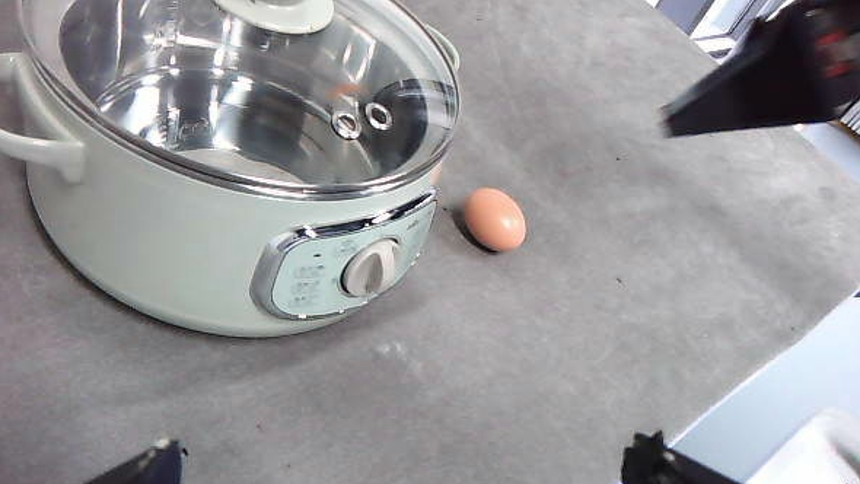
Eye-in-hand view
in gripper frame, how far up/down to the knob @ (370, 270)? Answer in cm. down 2.8
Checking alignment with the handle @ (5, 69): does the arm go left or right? left
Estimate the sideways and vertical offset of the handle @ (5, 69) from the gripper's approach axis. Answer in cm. left 19.6, up 7.6
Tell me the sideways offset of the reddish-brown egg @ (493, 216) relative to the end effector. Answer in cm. right 7.1
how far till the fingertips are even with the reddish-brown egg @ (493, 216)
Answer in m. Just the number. 0.419
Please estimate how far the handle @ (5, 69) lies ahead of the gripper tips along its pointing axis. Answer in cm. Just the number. 23.4
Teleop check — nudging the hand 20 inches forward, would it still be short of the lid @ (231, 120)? No
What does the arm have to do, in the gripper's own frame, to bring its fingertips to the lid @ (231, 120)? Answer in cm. left 12.5, up 4.3, forward 38.0
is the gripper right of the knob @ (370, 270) Yes
